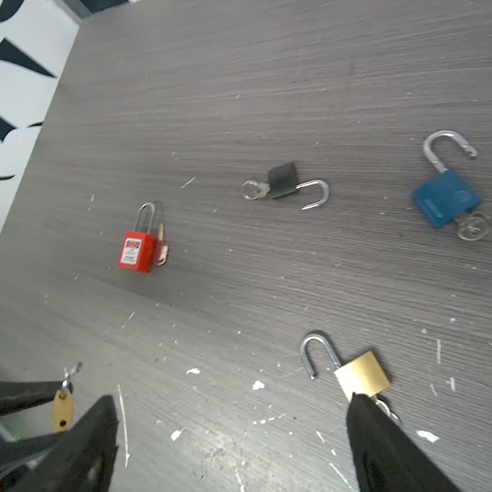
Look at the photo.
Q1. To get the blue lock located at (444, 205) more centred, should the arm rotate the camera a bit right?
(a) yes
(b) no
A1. (a)

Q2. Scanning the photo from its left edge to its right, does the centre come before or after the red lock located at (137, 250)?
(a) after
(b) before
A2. (a)

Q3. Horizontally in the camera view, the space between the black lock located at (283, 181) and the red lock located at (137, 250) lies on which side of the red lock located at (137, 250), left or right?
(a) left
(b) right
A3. (b)

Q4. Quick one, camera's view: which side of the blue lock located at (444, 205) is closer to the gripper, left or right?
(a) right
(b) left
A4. (b)

